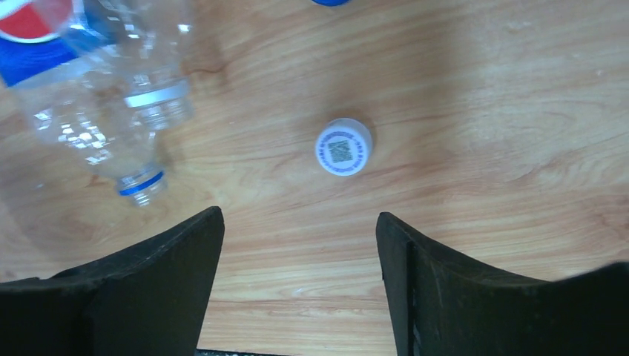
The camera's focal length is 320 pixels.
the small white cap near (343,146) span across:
2.8 cm
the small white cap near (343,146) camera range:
16.8 cm
